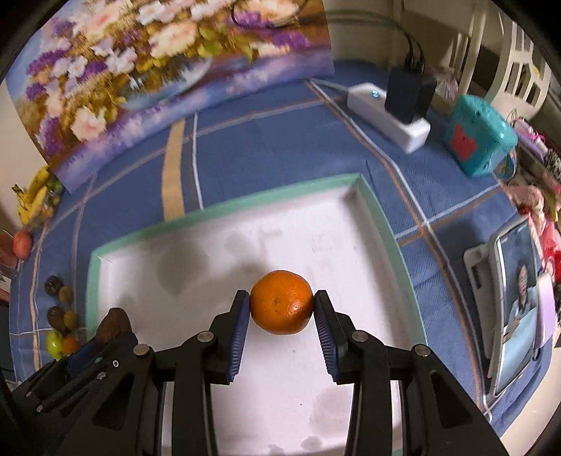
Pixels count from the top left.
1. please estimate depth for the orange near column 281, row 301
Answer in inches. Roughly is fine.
4 inches.
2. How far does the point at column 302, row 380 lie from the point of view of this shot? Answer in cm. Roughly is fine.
13 centimeters.
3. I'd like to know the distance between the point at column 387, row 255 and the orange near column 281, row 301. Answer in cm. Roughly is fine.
9 centimeters.
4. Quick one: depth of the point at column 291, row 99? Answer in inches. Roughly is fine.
10 inches.
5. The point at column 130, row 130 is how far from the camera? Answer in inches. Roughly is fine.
11 inches.
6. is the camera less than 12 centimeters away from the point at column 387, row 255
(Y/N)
N.
